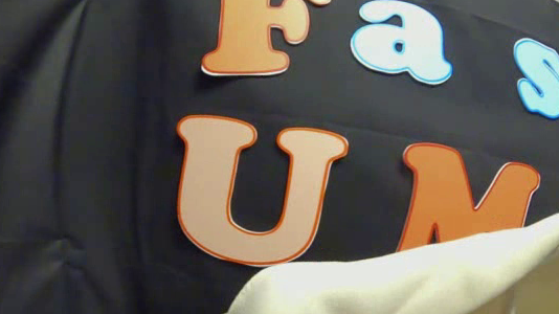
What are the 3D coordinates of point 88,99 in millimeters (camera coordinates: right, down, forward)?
(-450, -163, 696)

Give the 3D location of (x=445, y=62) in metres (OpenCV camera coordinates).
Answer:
(0.408, -0.264, 0.717)

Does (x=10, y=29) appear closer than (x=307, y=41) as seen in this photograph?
Yes

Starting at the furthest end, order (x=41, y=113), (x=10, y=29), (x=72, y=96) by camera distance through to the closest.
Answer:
1. (x=72, y=96)
2. (x=41, y=113)
3. (x=10, y=29)

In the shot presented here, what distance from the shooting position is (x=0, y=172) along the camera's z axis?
1.559 feet

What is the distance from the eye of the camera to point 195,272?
0.686 metres

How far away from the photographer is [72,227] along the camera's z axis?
0.643 meters

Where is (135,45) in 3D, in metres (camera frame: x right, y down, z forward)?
(-0.353, -0.327, 0.747)

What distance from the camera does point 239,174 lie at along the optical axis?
0.687 meters

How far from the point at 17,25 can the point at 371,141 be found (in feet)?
2.559

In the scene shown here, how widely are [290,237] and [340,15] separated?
0.596 m

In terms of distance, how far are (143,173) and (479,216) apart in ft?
2.523

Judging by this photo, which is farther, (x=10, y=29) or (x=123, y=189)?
(x=123, y=189)

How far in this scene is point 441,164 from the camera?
2.137 ft

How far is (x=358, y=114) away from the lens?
688 mm

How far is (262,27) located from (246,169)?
0.374 metres

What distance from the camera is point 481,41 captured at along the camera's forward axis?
2.387 ft

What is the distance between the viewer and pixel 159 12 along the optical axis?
74.6 cm

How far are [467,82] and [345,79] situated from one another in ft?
1.032

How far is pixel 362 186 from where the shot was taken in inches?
26.11

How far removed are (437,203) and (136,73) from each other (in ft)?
2.504

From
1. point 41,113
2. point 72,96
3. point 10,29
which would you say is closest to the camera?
point 10,29
